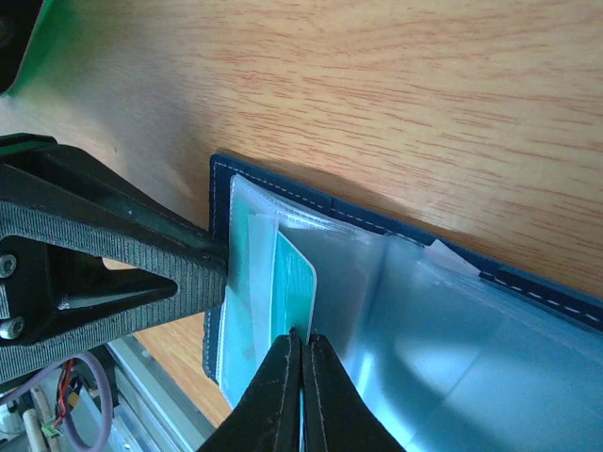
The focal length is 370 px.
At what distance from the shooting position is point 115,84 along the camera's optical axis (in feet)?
0.601

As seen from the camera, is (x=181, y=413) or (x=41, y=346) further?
(x=181, y=413)

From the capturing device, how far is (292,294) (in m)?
0.106

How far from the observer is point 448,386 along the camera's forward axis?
8.3 centimetres

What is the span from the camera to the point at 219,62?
0.124 m

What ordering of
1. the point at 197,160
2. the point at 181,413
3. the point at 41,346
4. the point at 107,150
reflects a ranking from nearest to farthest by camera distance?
1. the point at 41,346
2. the point at 197,160
3. the point at 107,150
4. the point at 181,413

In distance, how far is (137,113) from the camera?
17.4 centimetres

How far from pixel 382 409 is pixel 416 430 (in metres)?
0.011

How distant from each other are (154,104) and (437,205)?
0.131 meters

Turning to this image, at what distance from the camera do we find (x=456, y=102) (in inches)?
2.98

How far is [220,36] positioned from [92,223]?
2.83 inches

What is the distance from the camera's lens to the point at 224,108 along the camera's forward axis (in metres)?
0.128

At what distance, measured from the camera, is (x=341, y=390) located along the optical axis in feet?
0.211

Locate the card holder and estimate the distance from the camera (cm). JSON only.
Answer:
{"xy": [219, 198], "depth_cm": 13.8}

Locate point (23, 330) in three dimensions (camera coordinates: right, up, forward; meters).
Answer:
(-0.086, -0.034, 0.114)

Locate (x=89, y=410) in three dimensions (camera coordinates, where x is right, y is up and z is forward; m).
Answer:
(-0.199, -0.177, 0.347)

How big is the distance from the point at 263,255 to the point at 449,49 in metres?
0.075

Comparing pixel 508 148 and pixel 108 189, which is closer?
pixel 508 148
